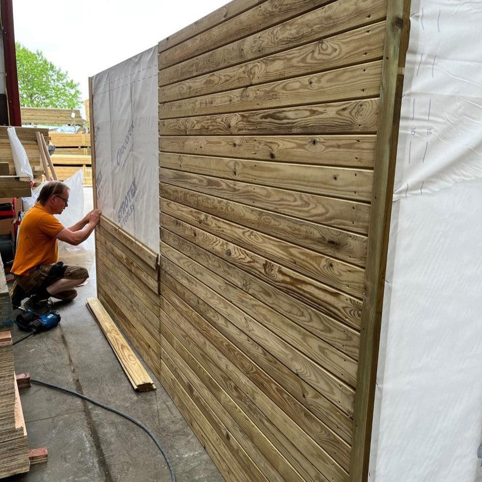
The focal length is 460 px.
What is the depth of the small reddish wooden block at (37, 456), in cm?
308.6
